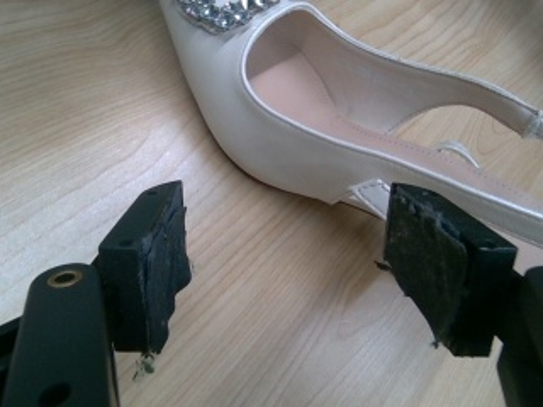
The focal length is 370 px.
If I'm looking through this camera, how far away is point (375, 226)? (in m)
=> 0.205 meters
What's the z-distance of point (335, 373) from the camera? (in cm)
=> 16.9 centimeters
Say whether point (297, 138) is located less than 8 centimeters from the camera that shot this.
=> no
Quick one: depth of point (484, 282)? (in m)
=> 0.074 meters
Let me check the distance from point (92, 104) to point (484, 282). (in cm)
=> 16.1 centimeters
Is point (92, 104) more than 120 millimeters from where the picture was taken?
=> yes
